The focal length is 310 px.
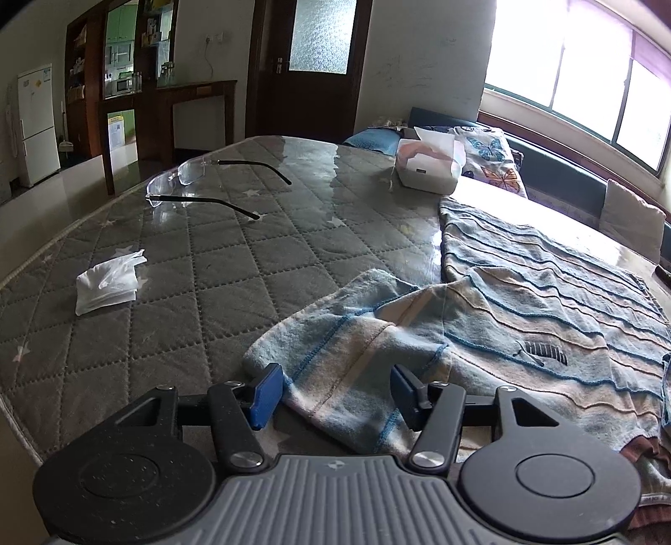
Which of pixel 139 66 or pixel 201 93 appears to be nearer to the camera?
pixel 201 93

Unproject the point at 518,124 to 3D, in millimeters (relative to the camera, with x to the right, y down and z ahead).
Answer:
(1375, -1293, 1806)

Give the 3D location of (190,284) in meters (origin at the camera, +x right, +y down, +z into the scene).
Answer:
(-0.116, -0.009, 0.227)

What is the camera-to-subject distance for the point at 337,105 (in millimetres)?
1940

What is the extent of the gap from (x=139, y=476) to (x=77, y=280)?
0.233 meters

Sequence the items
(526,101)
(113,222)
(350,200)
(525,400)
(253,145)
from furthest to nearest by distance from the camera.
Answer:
(526,101)
(253,145)
(350,200)
(113,222)
(525,400)

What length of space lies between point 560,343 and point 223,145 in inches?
103.69

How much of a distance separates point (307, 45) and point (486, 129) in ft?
5.055

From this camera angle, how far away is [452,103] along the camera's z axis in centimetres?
160.4

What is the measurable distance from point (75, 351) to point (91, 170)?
3764mm

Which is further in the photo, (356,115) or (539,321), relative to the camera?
(356,115)

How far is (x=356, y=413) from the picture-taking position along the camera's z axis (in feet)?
0.507

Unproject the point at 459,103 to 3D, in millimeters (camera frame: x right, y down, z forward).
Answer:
(774, -1212, 1591)

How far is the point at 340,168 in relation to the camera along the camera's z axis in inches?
19.24

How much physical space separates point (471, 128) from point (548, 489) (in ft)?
6.007

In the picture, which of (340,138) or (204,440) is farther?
(340,138)

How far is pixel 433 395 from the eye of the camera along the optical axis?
0.104m

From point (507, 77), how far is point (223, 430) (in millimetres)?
2927

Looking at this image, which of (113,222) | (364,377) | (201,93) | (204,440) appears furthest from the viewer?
(201,93)

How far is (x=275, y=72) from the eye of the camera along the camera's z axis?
1.969 meters

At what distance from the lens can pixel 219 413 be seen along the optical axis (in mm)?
79

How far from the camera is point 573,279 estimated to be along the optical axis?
1.037ft

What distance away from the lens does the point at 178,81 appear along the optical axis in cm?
192.8
